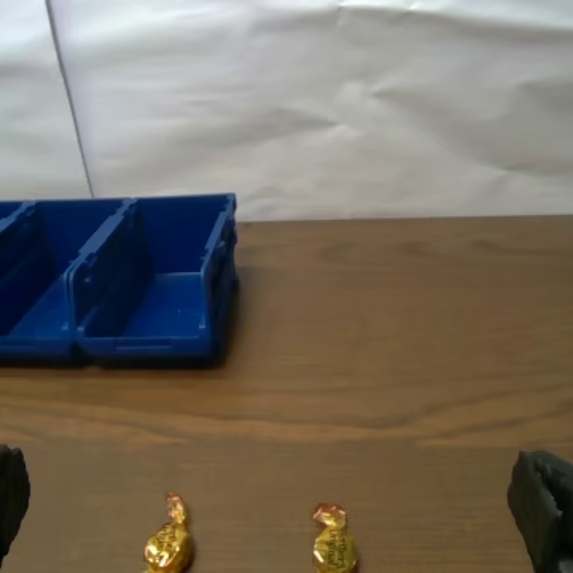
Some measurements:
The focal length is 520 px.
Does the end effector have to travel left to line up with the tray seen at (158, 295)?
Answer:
Yes
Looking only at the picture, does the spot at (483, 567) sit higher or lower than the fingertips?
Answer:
Lower
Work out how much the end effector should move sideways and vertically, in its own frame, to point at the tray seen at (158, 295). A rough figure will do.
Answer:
Left 11 cm, down 16 cm
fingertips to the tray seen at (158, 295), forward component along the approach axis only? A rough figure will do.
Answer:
35 cm
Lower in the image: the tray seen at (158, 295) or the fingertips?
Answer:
The fingertips
